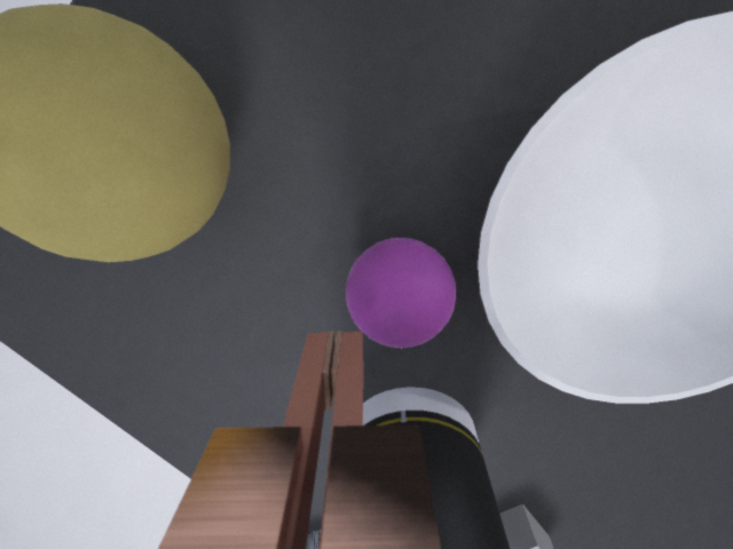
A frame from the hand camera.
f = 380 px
the block at x=523, y=530 camera range (cm) = 20
the bowl at x=623, y=227 distance to camera (cm) = 14
the ball at x=401, y=293 depth (from camera) (cm) = 12
